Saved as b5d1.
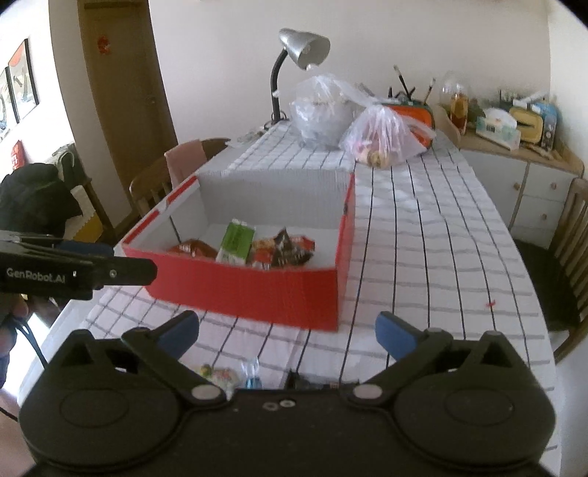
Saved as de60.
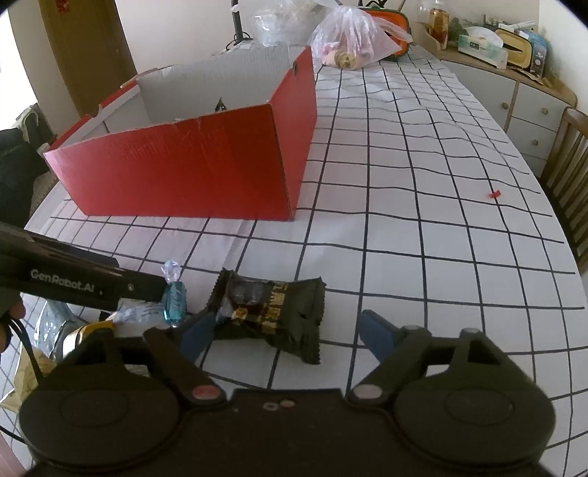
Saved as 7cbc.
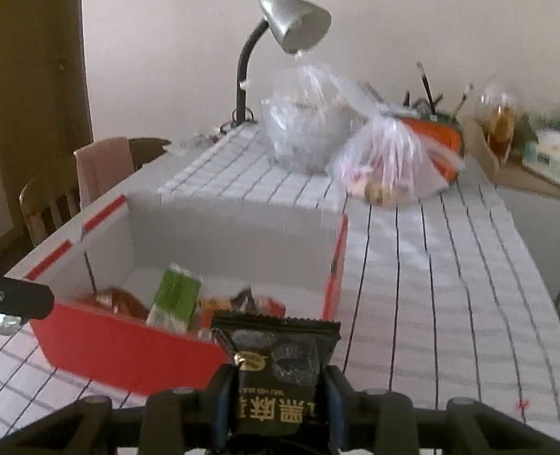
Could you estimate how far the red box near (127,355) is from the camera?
29.4 cm
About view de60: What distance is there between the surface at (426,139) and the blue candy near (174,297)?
31.9 cm
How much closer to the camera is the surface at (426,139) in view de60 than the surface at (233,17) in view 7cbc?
76.9 cm
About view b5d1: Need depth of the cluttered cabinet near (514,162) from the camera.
62.4 cm
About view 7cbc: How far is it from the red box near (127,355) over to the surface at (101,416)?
24.4 cm
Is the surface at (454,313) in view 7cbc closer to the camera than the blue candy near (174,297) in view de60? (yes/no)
no
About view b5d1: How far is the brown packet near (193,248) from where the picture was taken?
37.5 cm
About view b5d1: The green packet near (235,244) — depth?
40.5 cm
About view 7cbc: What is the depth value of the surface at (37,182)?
78.6 cm
